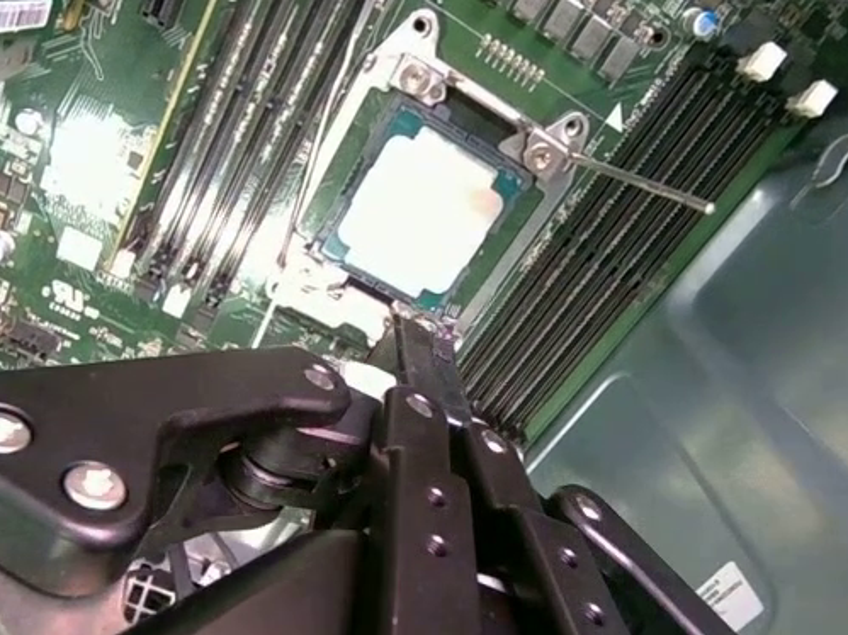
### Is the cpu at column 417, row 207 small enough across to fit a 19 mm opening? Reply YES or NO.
NO.

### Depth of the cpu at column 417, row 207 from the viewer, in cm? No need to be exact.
About 21 cm.

